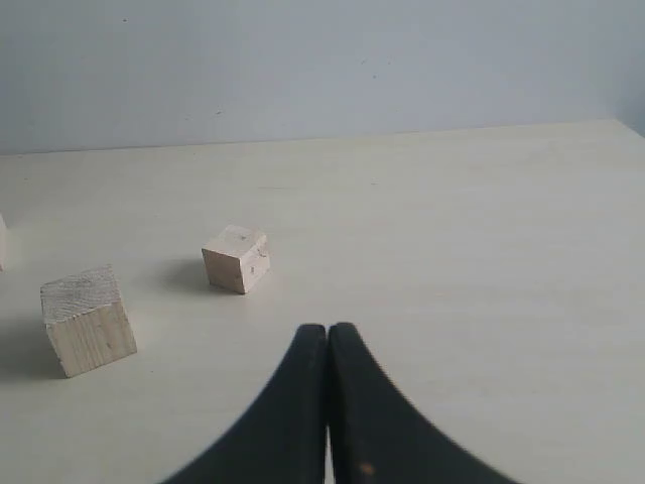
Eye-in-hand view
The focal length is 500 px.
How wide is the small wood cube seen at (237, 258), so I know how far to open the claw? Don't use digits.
six centimetres
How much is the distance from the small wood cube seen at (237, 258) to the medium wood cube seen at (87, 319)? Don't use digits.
twelve centimetres
